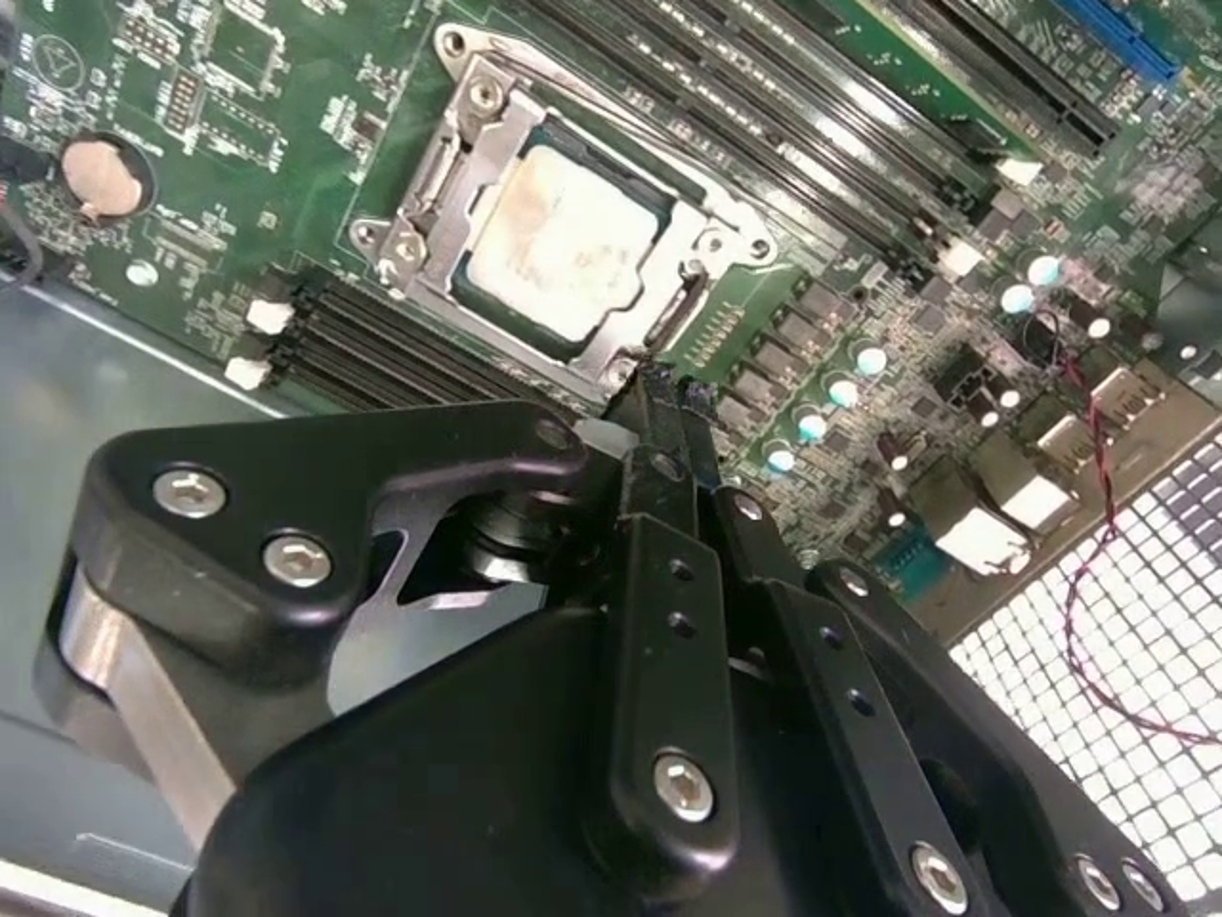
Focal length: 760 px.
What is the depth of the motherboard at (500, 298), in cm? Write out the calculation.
Real span ≈ 31.3 cm
Endpoints: (98, 298), (1205, 298)
Apparent span = 1205 - 98 = 1107 px
Depth = focal length · real span / apparent span = 760 · 31.3 / 1107 = 21.5 cm
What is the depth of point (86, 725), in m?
0.076
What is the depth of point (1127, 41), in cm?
17.3
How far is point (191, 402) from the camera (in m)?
0.220
